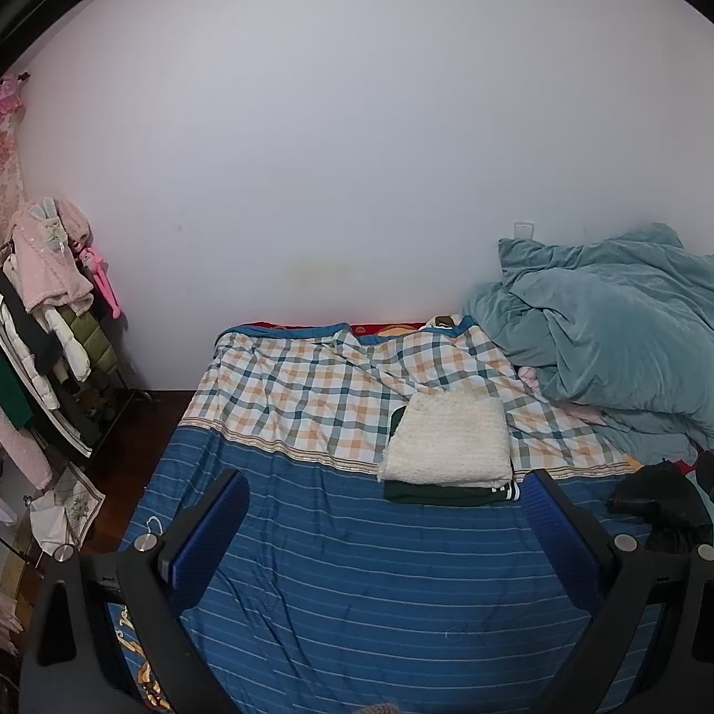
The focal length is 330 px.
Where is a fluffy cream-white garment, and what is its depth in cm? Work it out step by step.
Position in the image: (451, 437)
Edges: (393, 435), (509, 441)
Size in the image = √((509 - 393)² + (441 - 435)²) = 116 px
Real size ≈ 28.2 cm
Depth = focal length × real size / size in the image = 330 × 28.2 / 116 = 80.2 cm
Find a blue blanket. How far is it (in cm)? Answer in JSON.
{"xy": [622, 325], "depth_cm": 71.6}
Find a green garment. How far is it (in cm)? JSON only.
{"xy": [400, 492], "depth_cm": 72.5}
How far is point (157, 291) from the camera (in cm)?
123.6
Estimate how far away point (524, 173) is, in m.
0.870
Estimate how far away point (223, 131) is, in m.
0.813
